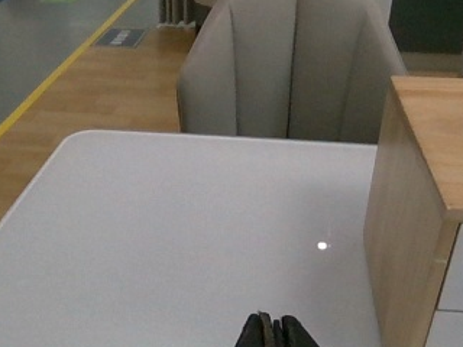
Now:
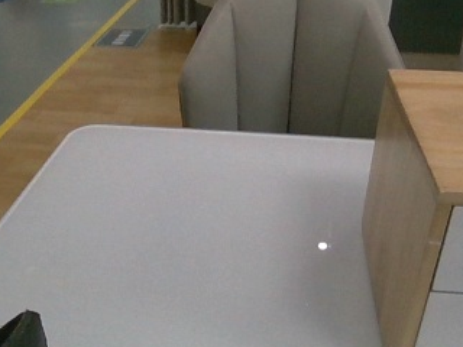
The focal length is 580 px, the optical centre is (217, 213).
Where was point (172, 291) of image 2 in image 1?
[169, 303]
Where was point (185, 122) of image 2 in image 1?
[183, 125]
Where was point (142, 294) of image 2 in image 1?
[138, 307]
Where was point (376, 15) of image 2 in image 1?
[377, 16]
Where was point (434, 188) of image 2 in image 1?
[440, 204]
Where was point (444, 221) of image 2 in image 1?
[451, 239]
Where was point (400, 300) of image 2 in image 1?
[403, 316]
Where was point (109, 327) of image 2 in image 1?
[104, 342]
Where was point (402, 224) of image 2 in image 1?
[406, 238]
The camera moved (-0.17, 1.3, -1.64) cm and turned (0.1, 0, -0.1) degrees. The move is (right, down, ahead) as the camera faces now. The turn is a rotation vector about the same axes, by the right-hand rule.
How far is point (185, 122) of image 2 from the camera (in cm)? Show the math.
Match in image 1: (183, 125)
Lens distortion: small
Without the rotation = (183, 125) rotated by (-0.1, 0, 0.1) degrees = (183, 126)
Parallax in y = 126 − 122 = 4 px, too small to triangulate
Estimated depth ≈ 111.6 cm
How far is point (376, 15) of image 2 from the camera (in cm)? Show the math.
Match in image 1: (377, 16)
Lens distortion: small
Without the rotation = (377, 16) rotated by (-0.1, 0, 0.1) degrees = (377, 17)
Parallax in y = 17 − 15 = 2 px, too small to triangulate
Estimated depth ≈ 102.5 cm
